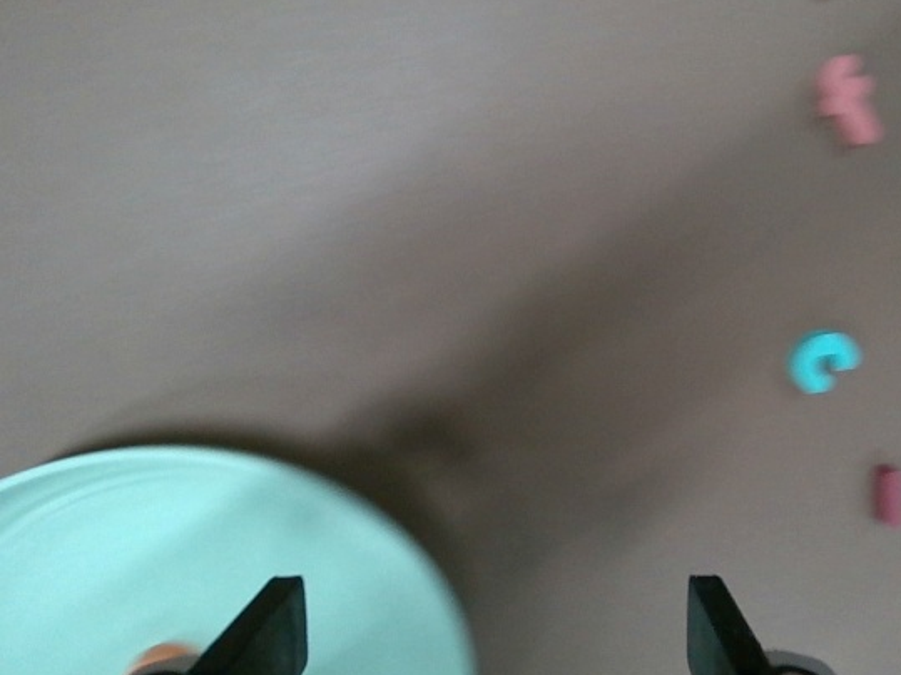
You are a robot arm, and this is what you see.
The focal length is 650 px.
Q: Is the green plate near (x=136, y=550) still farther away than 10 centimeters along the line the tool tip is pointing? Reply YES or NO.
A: NO
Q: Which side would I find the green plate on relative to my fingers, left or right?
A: Left
